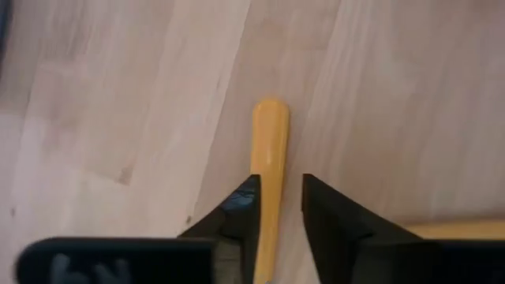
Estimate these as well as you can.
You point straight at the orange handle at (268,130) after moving 0.1 in to the left and 0.7 in up.
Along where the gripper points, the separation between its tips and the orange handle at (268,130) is 1.0 in.
